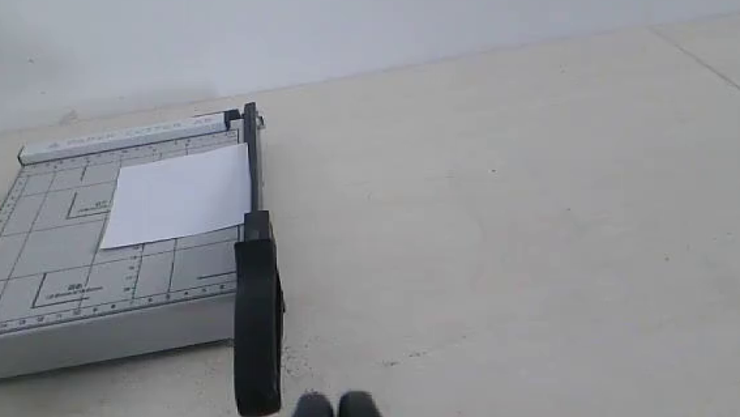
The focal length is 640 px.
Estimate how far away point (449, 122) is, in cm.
55.2
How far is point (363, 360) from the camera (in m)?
0.353
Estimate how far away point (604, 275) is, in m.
0.380
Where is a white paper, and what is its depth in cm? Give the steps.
Pixel: (191, 195)
Edge pixels: (109, 211), (249, 182)
Size in the image = sqrt((249 - 109)**2 + (211 - 182)**2) = 143 px
Actual size ~ 9.6 cm
Depth = focal length * actual size / size in the image = 640 * 9.6 / 143 = 43.0 cm
